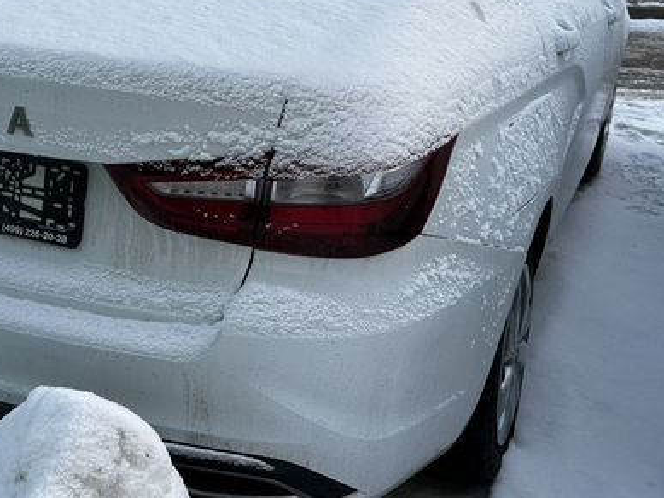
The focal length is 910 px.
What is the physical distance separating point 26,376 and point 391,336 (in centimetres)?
69

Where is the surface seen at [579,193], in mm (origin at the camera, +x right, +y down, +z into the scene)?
(1245, -285, 4758)

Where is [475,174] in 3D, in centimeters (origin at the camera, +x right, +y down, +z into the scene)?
(27, -14, 178)

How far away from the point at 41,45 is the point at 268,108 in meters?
0.45

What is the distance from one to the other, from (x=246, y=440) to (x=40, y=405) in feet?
1.33

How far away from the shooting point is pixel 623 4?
4.35 meters

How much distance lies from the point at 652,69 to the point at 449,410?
24.8ft

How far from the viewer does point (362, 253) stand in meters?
1.57

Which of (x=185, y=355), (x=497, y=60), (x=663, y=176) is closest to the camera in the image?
(x=185, y=355)

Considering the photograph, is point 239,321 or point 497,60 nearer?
point 239,321

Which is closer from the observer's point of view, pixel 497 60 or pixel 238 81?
pixel 238 81

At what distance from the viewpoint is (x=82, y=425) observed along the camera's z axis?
51.4 inches

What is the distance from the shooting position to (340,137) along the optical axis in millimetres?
1487

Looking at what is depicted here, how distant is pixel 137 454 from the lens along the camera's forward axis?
1356 millimetres

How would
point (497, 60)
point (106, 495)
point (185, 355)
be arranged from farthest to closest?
1. point (497, 60)
2. point (185, 355)
3. point (106, 495)

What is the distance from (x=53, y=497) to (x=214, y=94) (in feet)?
2.24

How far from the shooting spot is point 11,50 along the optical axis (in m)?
1.57

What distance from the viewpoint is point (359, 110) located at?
4.91 ft

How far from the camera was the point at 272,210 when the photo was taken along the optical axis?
60.0 inches

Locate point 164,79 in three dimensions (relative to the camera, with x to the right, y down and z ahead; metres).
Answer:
(-0.28, -0.29, 1.51)

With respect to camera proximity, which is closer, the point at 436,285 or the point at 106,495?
the point at 106,495

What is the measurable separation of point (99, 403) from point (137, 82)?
0.54 metres

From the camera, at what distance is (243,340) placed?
1549 millimetres
